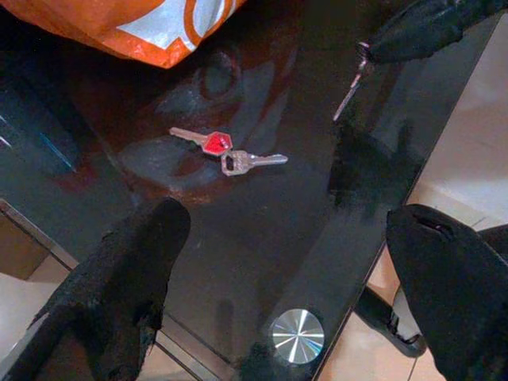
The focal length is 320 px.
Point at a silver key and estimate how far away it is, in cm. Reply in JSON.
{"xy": [236, 162], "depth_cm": 22.7}
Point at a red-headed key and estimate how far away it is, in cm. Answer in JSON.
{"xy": [216, 143], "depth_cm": 23.5}
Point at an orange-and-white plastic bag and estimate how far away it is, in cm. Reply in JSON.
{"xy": [155, 32], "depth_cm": 25.4}
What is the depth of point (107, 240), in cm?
7.2
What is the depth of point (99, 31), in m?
0.23
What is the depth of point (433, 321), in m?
0.07
